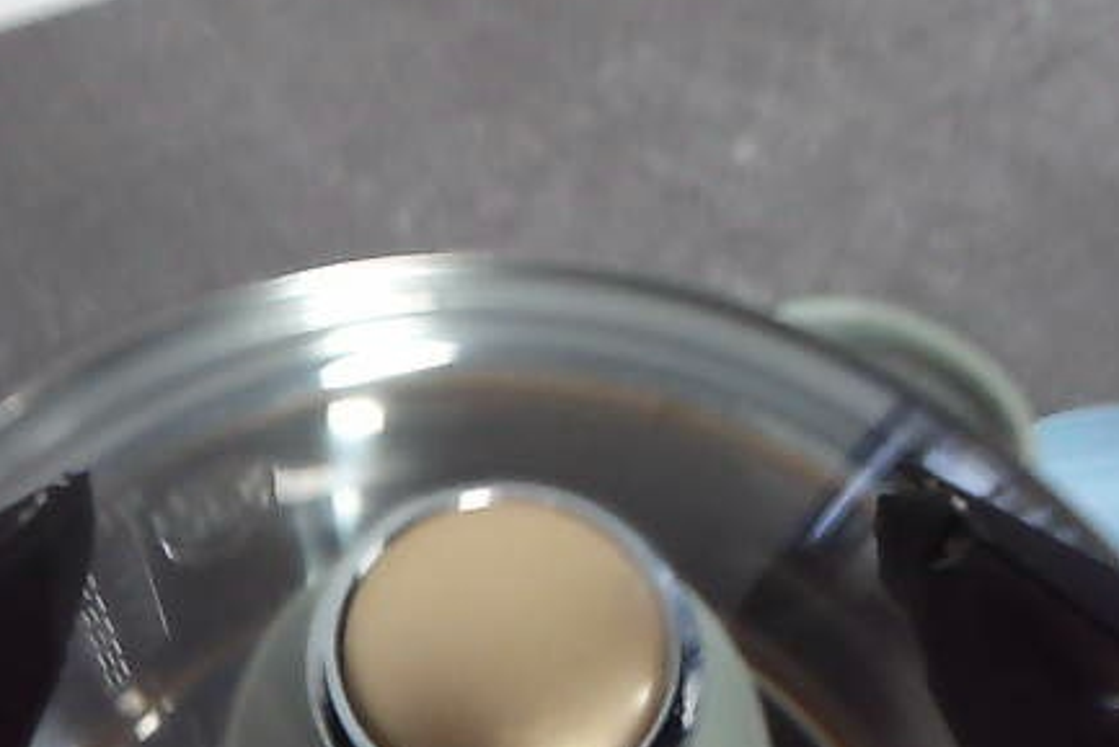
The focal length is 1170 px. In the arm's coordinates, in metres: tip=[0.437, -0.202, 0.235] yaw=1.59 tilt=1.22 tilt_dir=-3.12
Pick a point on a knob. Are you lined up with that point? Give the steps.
Knob: pixel (512, 670)
Spot straight below the gripper: (502, 665)
Offset right in the image ≈ 0.001 m
Offset up in the image ≈ -0.001 m
Image right, in the arm's axes = (cos(yaw), sin(yaw)) = (cos(1.59), sin(1.59)) = (-0.019, 1.000)
Image up, in the arm's axes = (-sin(yaw), cos(yaw)) = (-1.000, -0.019)
Move = offset right × image right + offset up × image up = 0.001 × (-0.019, 1.000) + (-0.001) × (-1.000, -0.019) = (0.001, 0.001) m
New position = tip + move = (0.437, -0.202) + (0.001, 0.001) = (0.438, -0.201) m
Distance to move = √(0.001² + 0.001²) = 0.001 m
Lined up (within 0.02 m)? 0.001 < 0.02, so yes
